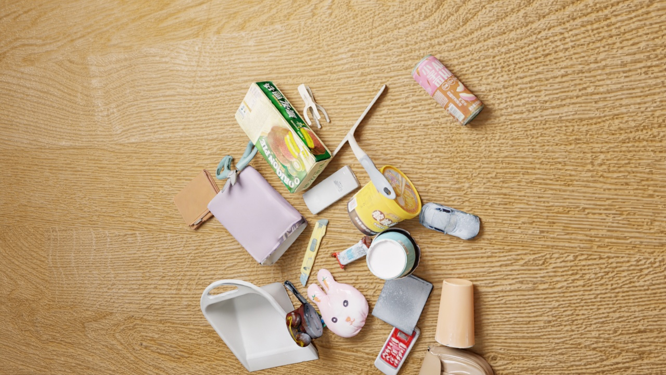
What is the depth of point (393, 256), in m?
0.912
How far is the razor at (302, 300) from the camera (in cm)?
113.3
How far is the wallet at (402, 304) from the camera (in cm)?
102.3
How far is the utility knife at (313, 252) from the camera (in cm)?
111.6
